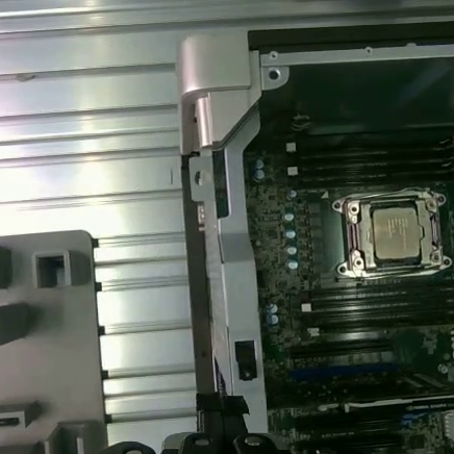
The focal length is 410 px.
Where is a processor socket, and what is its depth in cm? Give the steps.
Position in the image: (394, 228)
Endpoints: (346, 238), (440, 230)
Apparent span = sqrt((440 - 346)**2 + (238 - 230)**2) = 94 px
True span ~ 8.3 cm
Distance = focal length * true span / apparent span = 410 * 8.3 / 94 = 36.2 cm
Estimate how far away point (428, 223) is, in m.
0.357
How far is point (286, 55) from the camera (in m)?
0.213
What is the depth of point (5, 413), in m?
0.338
